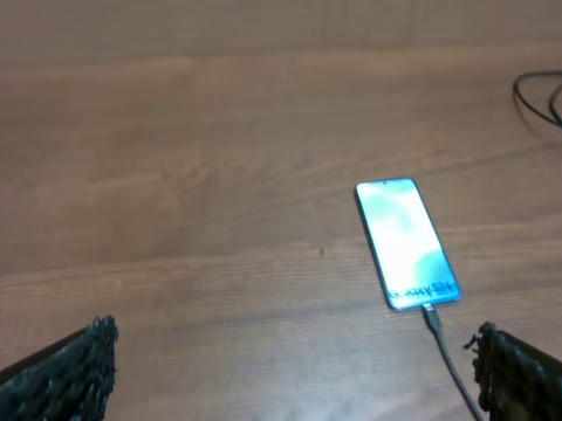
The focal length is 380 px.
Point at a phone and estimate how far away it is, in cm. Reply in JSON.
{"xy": [419, 282], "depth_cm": 38.8}
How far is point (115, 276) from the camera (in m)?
0.387
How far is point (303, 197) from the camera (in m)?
0.455
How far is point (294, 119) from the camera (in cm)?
53.6
